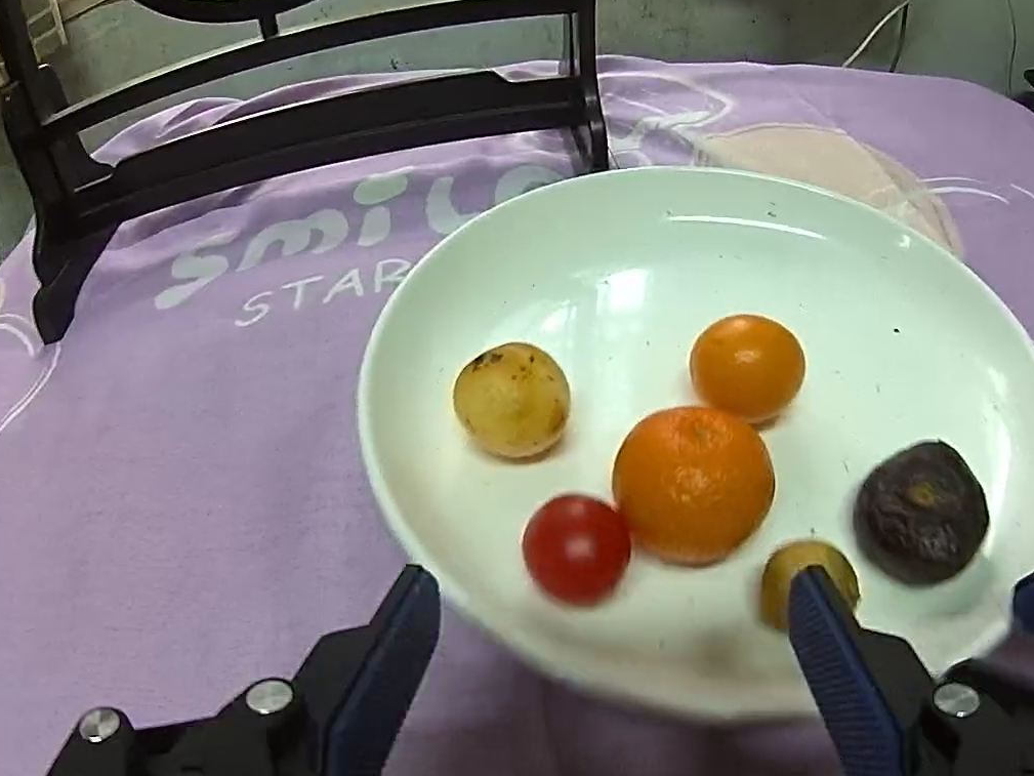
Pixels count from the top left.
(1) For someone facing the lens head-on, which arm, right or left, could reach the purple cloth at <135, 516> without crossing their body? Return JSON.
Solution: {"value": "right"}
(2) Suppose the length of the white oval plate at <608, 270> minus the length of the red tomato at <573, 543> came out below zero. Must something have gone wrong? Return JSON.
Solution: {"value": "yes"}
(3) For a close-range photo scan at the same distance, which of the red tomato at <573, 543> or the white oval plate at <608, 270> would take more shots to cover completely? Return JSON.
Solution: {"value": "the white oval plate"}
